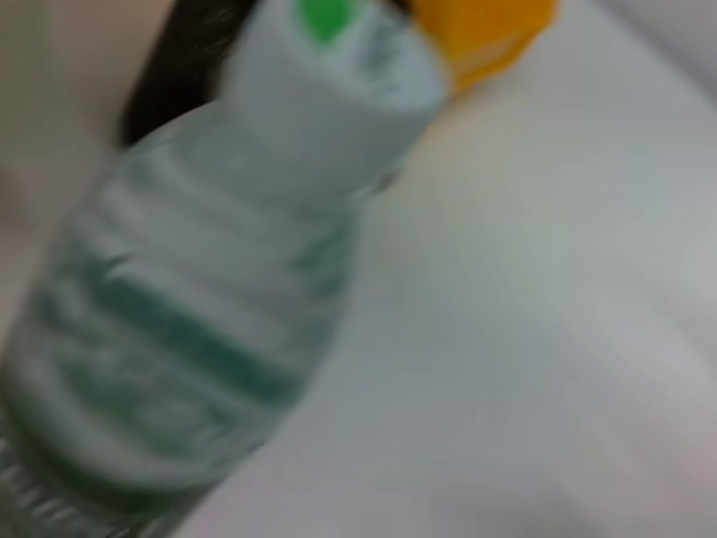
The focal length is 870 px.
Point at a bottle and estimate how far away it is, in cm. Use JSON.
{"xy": [178, 323], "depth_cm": 15.0}
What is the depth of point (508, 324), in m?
0.402
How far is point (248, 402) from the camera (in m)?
0.163
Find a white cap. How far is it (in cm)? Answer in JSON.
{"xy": [333, 82], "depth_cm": 12.5}
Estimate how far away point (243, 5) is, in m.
0.291
